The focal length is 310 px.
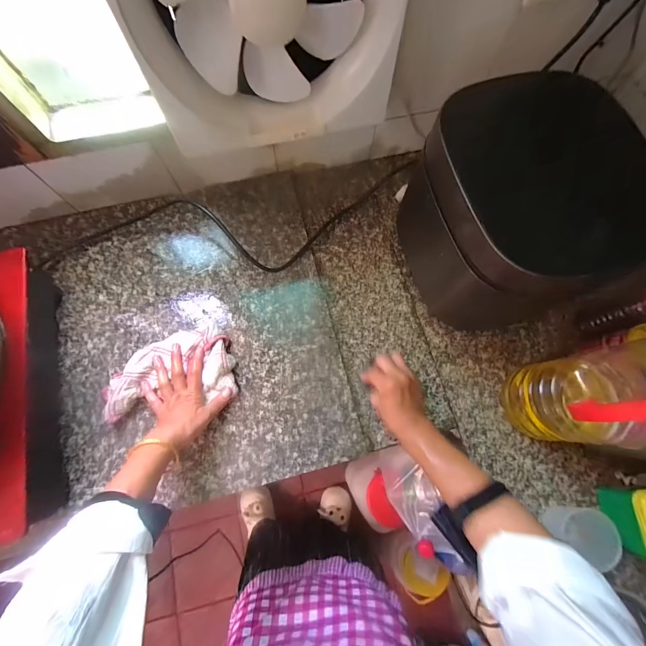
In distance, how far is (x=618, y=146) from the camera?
15.35 inches

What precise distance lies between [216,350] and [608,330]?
0.625 metres

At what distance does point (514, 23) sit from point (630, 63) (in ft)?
0.949

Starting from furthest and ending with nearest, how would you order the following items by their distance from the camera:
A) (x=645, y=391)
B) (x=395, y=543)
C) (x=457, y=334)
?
(x=395, y=543) → (x=457, y=334) → (x=645, y=391)

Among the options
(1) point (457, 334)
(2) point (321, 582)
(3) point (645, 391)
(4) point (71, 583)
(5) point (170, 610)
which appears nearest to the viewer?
(4) point (71, 583)

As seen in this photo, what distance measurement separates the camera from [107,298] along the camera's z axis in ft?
1.821

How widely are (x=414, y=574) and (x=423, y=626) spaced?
308mm

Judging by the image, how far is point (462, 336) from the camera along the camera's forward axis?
557 millimetres

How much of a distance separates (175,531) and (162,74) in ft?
3.944

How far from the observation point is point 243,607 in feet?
2.119

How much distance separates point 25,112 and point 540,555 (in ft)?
2.647

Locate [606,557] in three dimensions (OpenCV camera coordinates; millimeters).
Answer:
(376, 311, 411)

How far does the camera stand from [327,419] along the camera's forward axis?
502 millimetres

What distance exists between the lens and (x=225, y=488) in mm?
470

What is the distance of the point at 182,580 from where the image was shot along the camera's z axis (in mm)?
1045

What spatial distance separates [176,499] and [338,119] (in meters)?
0.635

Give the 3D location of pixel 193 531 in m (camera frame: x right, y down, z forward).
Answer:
(-0.430, 0.689, 1.026)

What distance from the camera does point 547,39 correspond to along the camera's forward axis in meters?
0.487

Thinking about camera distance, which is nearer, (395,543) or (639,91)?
(639,91)

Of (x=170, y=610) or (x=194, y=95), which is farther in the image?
(x=170, y=610)

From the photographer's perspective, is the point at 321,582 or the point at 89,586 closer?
the point at 89,586

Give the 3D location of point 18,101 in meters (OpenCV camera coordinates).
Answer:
(-0.414, -0.301, 0.421)

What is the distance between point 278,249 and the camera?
0.584m
